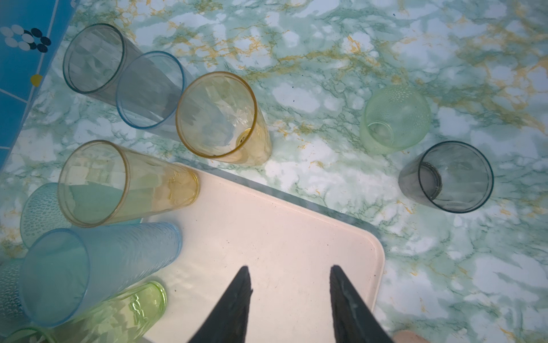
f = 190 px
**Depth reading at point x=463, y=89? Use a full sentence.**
In this image, the depth of point x=463, y=89 is roughly 29.8 cm.

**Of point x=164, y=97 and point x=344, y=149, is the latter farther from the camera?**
Yes.

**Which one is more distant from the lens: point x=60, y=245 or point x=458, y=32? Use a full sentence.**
Depth comparison of point x=60, y=245 and point x=458, y=32: the farther is point x=458, y=32.

